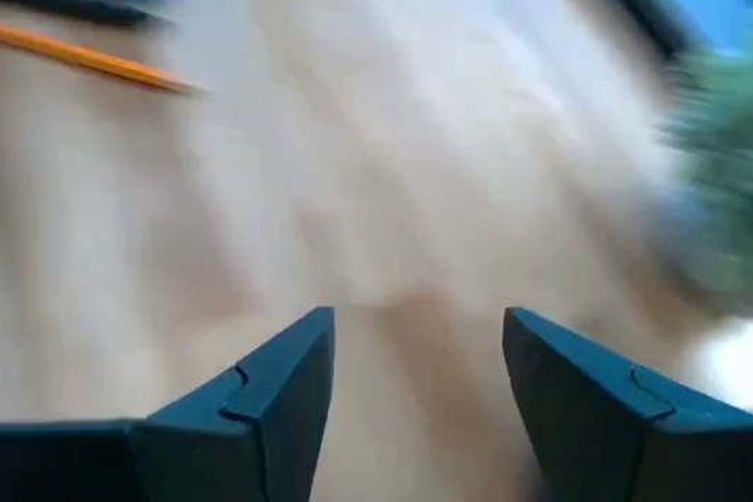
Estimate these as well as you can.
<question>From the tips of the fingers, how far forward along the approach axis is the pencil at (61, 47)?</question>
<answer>13.9 cm.</answer>
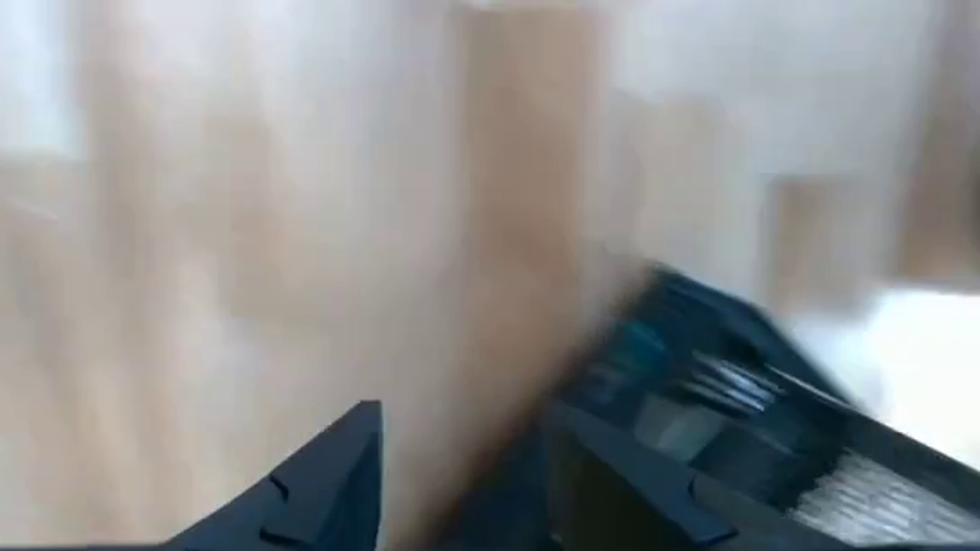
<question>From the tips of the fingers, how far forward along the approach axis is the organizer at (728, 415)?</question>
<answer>4.8 cm.</answer>
